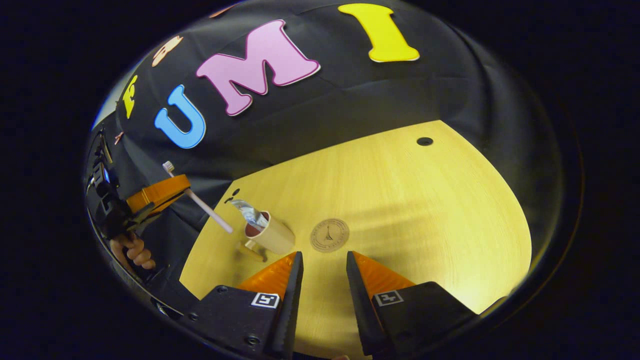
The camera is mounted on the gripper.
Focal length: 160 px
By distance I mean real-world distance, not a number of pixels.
* **the spot at pixel (281, 192) to the spot at pixel (391, 263) dist:** 46.3 centimetres
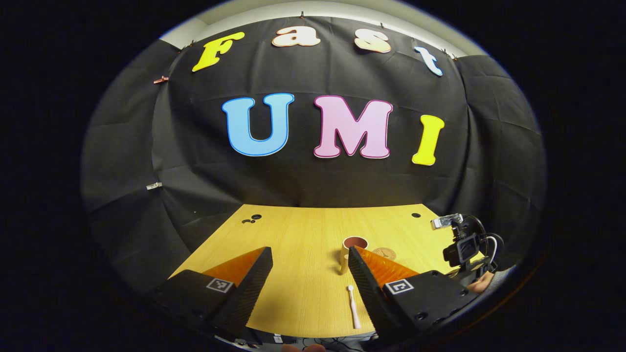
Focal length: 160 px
* **the spot at pixel (269, 125) to the spot at pixel (390, 155) dist:** 57.1 centimetres
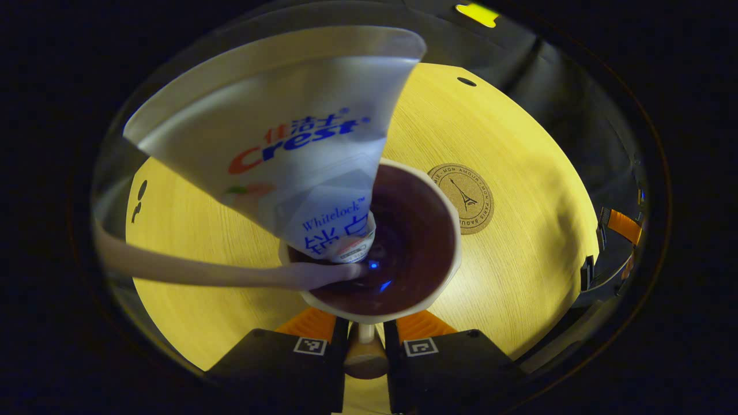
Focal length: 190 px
* **the spot at pixel (465, 239) to the spot at pixel (297, 295) dist:** 17.8 centimetres
